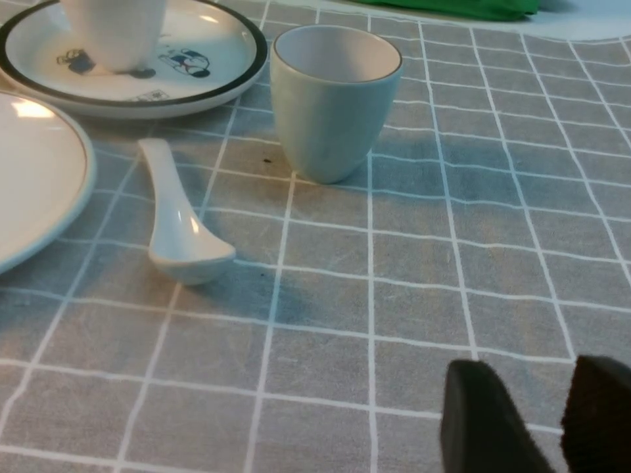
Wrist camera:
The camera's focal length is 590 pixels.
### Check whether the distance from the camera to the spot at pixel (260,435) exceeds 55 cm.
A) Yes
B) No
B)

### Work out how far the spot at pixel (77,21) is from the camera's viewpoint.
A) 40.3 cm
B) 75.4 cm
A)

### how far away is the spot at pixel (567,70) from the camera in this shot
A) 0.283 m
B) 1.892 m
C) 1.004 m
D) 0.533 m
D)

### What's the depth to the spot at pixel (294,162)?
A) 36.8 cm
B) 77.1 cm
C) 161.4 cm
A)

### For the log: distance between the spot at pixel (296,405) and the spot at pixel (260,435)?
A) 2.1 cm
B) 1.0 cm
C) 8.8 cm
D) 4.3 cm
A)

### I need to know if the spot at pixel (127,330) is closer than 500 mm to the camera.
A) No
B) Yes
B)

